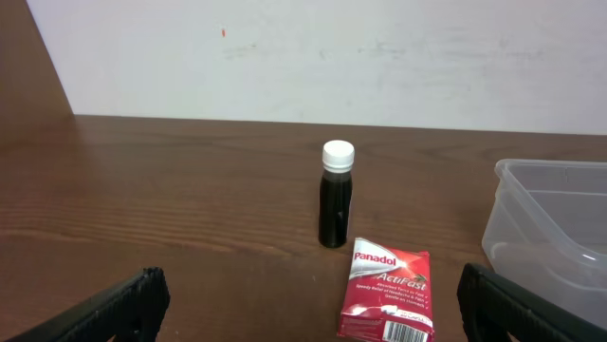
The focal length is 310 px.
- lateral move to align with the white cap: Right 30 mm.
- finger alignment to the red Panadol packet: Right 62 mm / down 125 mm.
- the container seen at column 544, row 238 lateral offset: Right 188 mm.
